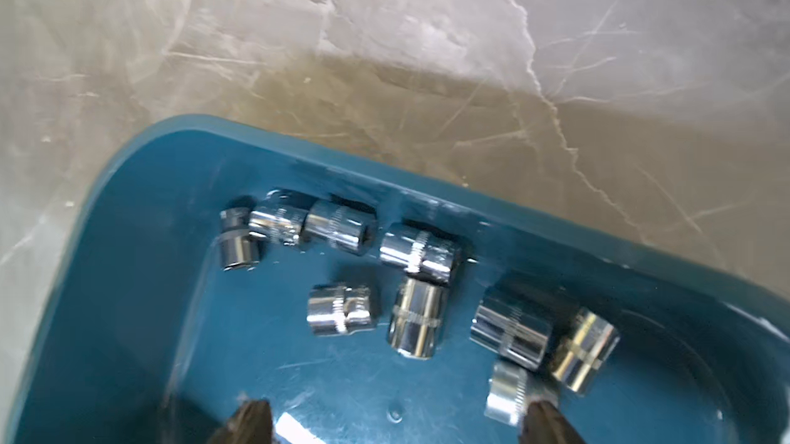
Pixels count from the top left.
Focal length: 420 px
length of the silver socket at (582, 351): 24 mm.
